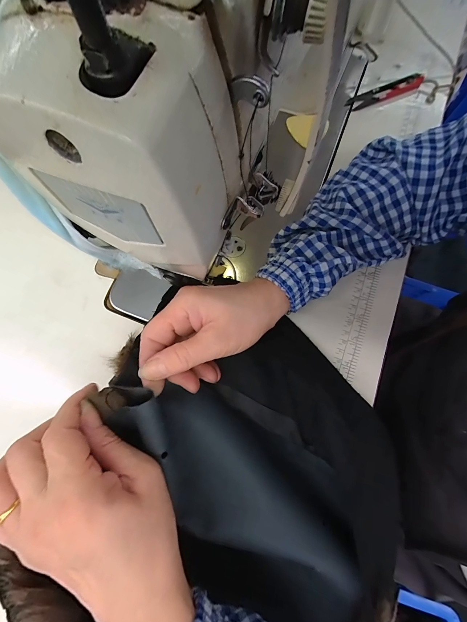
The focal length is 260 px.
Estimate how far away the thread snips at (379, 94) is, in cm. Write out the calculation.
Edges: (345, 106), (424, 76)
True size ≈ 11.8 cm
Apparent size = sqrt((424 - 345)^2 + (106 - 76)^2) = 85 px
Depth = focal length * true size / apparent size = 260 * 11.8 / 85 = 36.1 cm
